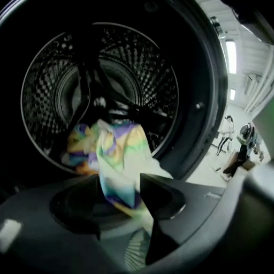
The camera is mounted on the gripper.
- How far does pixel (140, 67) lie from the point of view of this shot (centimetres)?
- 31.8 cm
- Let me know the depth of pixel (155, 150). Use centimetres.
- 24.1 cm
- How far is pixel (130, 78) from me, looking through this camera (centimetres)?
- 41.9 cm
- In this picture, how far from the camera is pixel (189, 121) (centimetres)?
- 17.5 cm
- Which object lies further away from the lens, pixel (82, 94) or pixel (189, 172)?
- pixel (82, 94)
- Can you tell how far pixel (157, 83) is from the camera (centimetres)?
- 32.6 cm
